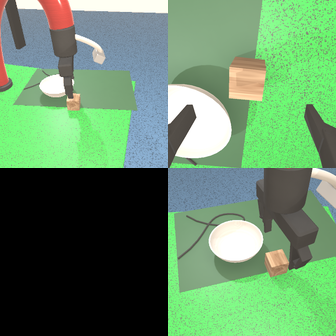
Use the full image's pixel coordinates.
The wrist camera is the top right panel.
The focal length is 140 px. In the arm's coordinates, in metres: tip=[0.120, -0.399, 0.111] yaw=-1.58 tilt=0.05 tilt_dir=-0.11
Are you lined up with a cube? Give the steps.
Cube: pixel (247, 78)
Where the gripper would land: (252, 87)
Error right in the picture ≈ -0.006 m
Error up in the picture ≈ 0.012 m
Picture right, in the arm's axes = (cos(yaw), sin(yaw)) = (cos(-1.58), sin(-1.58)) = (-0.009, -1.000)
Picture up, in the arm's axes = (-sin(yaw), cos(yaw)) = (1.000, -0.009)
Move = error right × picture right + error up × picture up = -0.006 × (-0.009, -1.000) + 0.012 × (1.000, -0.009) = (0.012, 0.006) m
Goal = tip + move = (0.120, -0.399) + (0.012, 0.006) = (0.132, -0.393) m
Length of the move = √(0.012² + 0.006²) = 0.013 m
Lined up (within 0.02 m)? 0.013 < 0.02, so yes
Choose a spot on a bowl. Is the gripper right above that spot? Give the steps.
Bowl: pixel (206, 123)
Where the gripper would land: (252, 87)
Error right in the picture ≈ -0.085 m
Error up in the picture ≈ -0.093 m
Picture right, in the arm's axes = (cos(yaw), sin(yaw)) = (cos(-1.58), sin(-1.58)) = (-0.009, -1.000)
Picture up, in the arm's axes = (-sin(yaw), cos(yaw)) = (1.000, -0.009)
Move = error right × picture right + error up × picture up = -0.085 × (-0.009, -1.000) + (-0.093) × (1.000, -0.009) = (-0.092, 0.086) m
Goal = tip + move = (0.120, -0.399) + (-0.092, 0.086) = (0.028, -0.313) m
Length of the move = √((-0.092)² + 0.086²) = 0.126 m
Lined up (within 0.02 m)? 0.126 ≥ 0.02, so no
